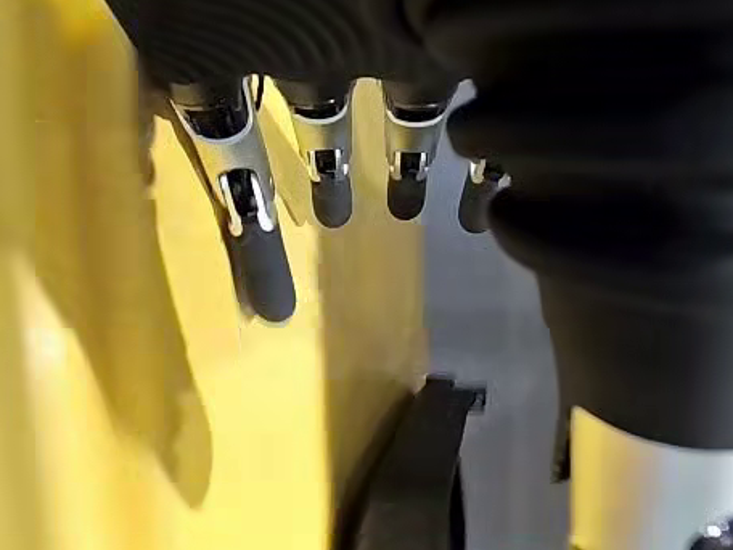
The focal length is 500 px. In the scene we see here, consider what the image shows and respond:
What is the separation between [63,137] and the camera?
9.4cm

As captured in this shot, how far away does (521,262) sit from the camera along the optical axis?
0.210 ft

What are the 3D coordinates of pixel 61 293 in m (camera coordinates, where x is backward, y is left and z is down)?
(-0.094, 0.057, 0.004)

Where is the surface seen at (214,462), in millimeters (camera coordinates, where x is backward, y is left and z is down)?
(-136, 43, 53)

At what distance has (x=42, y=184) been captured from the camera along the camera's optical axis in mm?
92

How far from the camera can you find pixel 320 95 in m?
0.137

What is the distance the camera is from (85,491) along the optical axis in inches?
3.77

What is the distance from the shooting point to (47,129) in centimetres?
9.2

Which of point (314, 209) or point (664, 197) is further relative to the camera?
point (314, 209)

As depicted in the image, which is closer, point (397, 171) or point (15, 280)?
point (15, 280)

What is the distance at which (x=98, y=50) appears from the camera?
0.323ft

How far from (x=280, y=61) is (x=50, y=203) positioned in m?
0.049

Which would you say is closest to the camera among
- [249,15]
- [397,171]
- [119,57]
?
[249,15]

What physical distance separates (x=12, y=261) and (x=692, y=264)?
0.102m

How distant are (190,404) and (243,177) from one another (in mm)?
59

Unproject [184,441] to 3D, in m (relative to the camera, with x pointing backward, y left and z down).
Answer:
(-0.124, 0.047, 0.043)

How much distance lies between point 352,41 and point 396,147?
87 mm

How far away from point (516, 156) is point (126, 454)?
9.9cm

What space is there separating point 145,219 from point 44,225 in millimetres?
21

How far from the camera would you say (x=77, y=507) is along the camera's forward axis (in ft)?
0.310

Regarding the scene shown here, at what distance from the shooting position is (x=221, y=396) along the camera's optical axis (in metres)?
0.138

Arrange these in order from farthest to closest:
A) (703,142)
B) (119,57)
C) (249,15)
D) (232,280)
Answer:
1. (232,280)
2. (119,57)
3. (249,15)
4. (703,142)

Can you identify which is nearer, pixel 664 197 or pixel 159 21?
pixel 664 197
